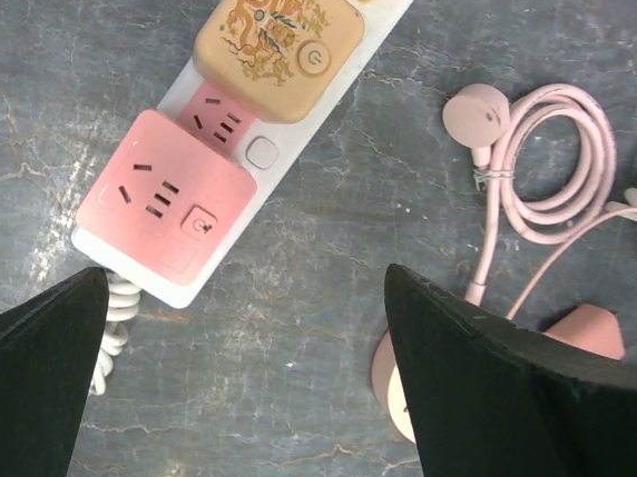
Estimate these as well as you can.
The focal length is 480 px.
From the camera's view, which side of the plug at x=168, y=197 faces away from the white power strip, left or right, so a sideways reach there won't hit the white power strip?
left
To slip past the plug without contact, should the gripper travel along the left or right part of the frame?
right
